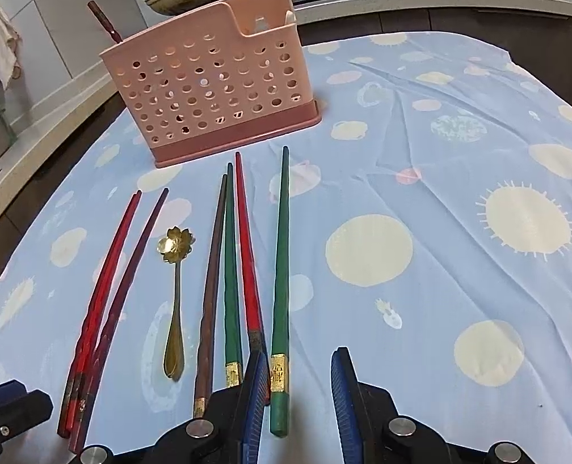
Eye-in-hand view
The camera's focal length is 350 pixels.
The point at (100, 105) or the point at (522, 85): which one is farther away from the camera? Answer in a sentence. That's the point at (100, 105).
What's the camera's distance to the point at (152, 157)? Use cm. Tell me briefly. 39.1 centimetres.
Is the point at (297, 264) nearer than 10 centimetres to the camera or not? No
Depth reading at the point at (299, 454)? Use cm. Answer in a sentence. I'd estimate 12.8 centimetres.
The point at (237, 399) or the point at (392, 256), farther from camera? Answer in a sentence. My answer is the point at (392, 256).
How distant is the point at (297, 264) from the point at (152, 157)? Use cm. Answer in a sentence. I get 26.8 centimetres.
